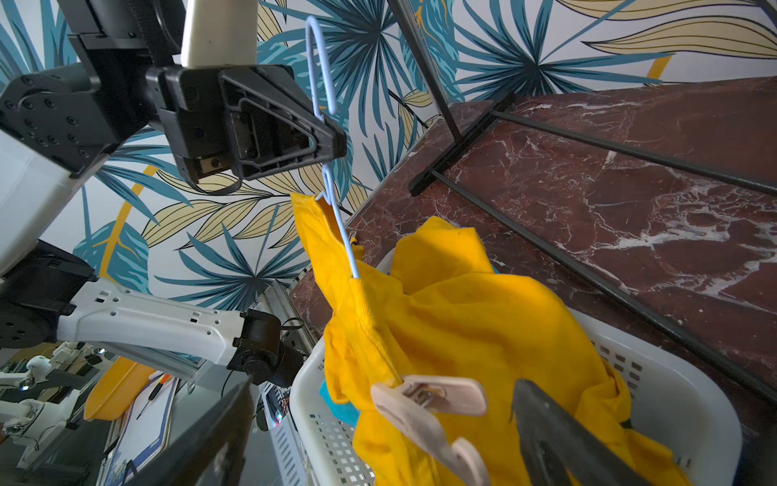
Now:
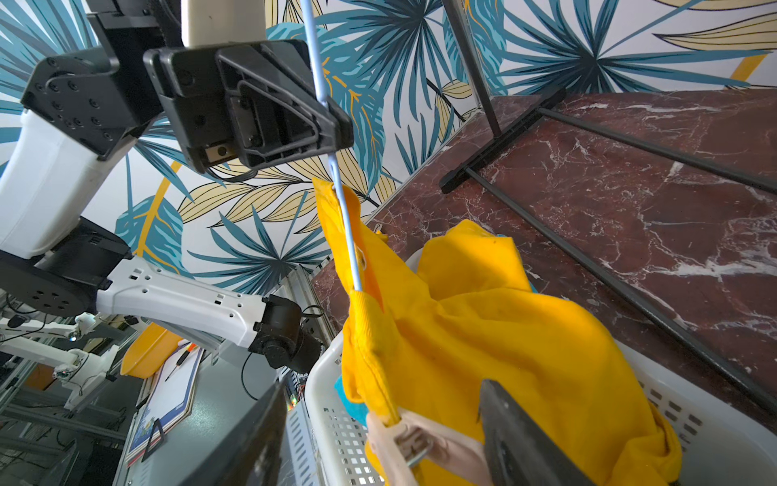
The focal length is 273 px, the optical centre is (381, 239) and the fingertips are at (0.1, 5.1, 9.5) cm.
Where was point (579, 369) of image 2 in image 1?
[538, 336]
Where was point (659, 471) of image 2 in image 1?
[610, 411]
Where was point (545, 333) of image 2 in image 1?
[508, 308]
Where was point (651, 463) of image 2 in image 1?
[602, 405]
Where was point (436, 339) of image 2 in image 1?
[411, 330]
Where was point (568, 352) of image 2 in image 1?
[528, 321]
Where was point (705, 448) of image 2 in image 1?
[647, 389]
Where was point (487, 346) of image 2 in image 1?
[459, 328]
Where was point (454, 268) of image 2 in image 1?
[425, 262]
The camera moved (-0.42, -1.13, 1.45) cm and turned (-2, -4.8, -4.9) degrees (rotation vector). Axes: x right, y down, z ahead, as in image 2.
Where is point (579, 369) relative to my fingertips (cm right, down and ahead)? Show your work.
In image 1: (538, 336)
Lens distortion: small
With the camera's turn undone = (538, 336) rotated by (2, 4.8, 4.9) degrees = (559, 345)
Disparity in y = 345 - 369 = -24 px
Pixels from centre = 345 - 239 = 106 px
Depth = (focal length * move down - pixels from centre * move ahead) / disparity = (273 * (-1.13) - 106 * 1.45) / (-24) = (-308.49 - 153.7) / (-24) = -462.19 / (-24) = 19.3 cm
Right of the camera ≈ 14.0 cm
Down from the camera ≈ 8.6 cm
Offset = (right, down, depth) - fingertips = (14.0, 8.6, 19.3) - (0.1, 5.1, 9.5) = (13.9, 3.5, 9.8) cm
Between the fingers? no
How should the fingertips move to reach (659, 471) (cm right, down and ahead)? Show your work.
In image 1: (610, 411)
Lens distortion: small, but non-square pixels can throw off triangulation
Depth by eye ≈ 16.4 cm
Right of the camera ≈ 16.7 cm
Down from the camera ≈ 13.0 cm
Offset = (right, down, depth) - fingertips = (16.7, 13.0, 16.4) - (0.1, 5.1, 9.5) = (16.6, 7.9, 6.9) cm
Between the fingers? no
